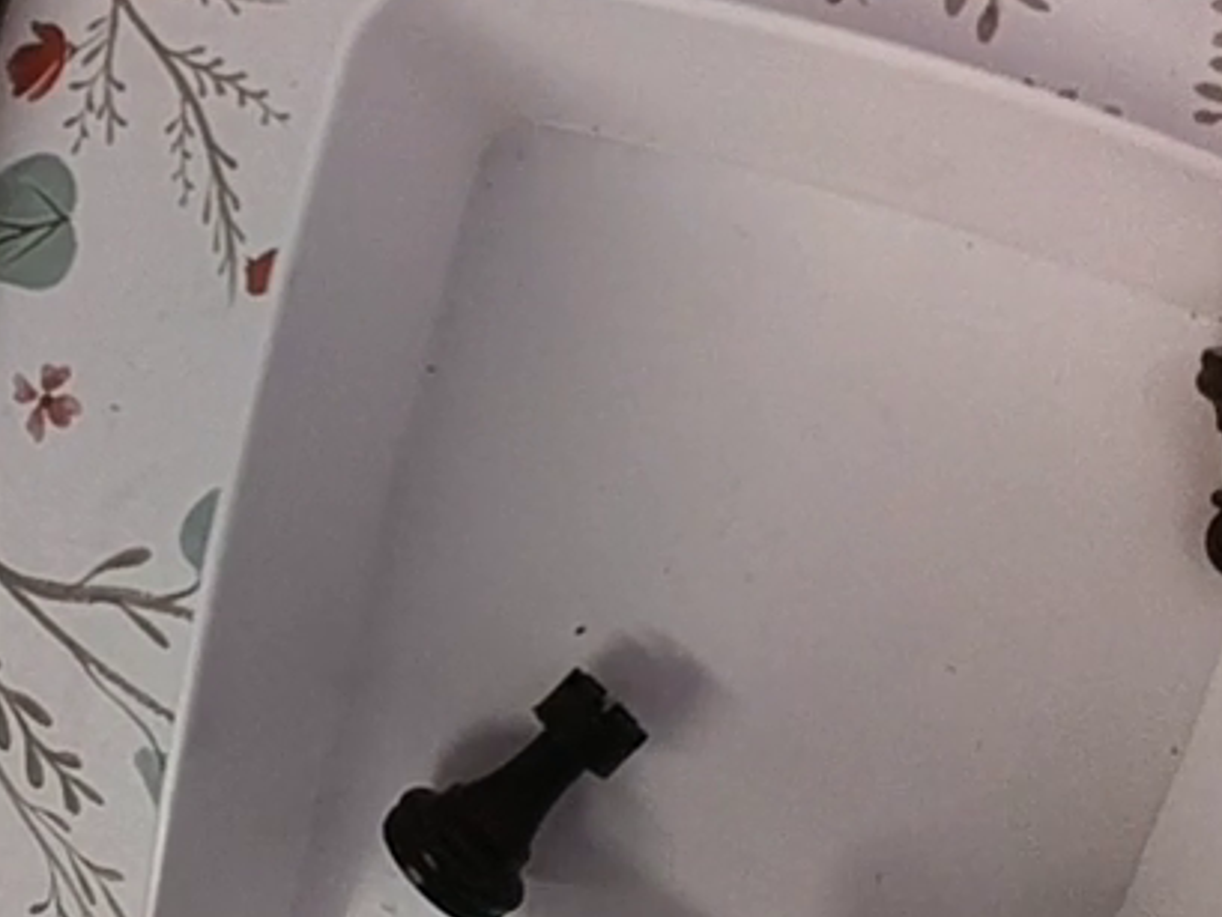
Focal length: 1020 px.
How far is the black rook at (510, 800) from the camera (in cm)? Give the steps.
Physical size: about 2.9 cm
Edges: (419, 891), (612, 699)
Size in the image = sqrt((612 - 419)^2 + (891 - 699)^2) = 272 px
Depth = focal length * physical size / size in the image = 1020 * 2.9 / 272 = 10.9 cm
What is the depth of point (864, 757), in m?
0.105
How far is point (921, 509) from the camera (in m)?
0.102
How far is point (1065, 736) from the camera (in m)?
0.099
